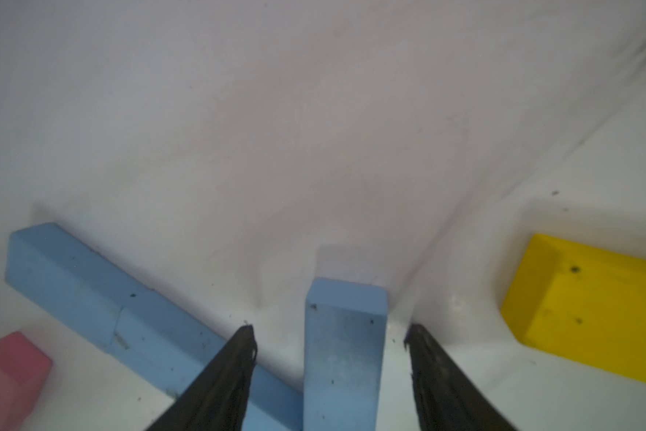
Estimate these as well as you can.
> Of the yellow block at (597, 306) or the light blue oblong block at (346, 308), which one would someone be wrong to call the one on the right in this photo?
The light blue oblong block.
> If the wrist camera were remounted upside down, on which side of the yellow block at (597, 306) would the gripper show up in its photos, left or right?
Right.
